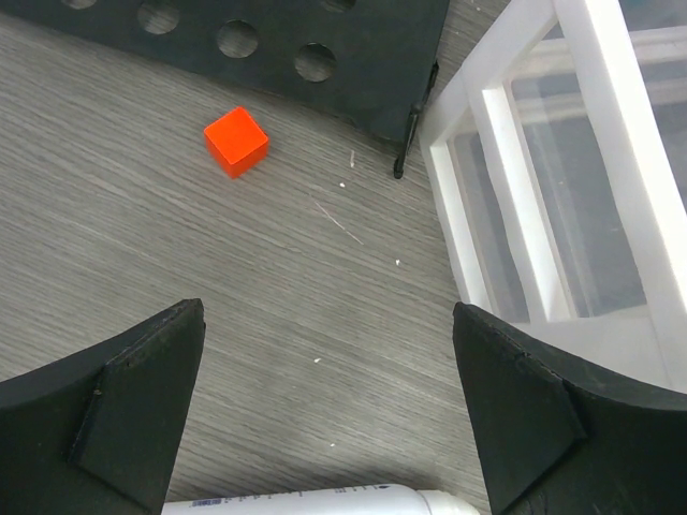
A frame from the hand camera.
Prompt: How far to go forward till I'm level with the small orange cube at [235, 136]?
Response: 12.3cm

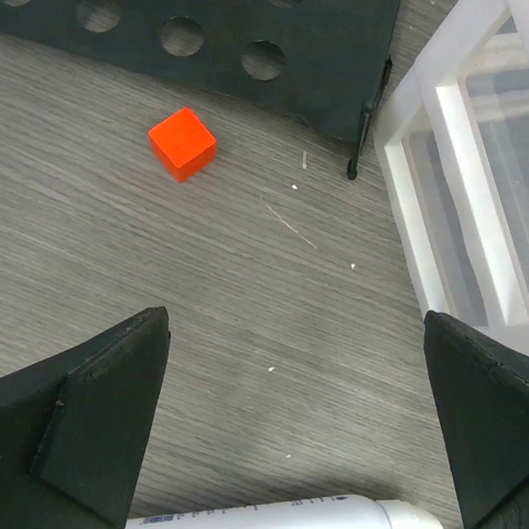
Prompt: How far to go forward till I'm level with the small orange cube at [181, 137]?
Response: 12.1cm

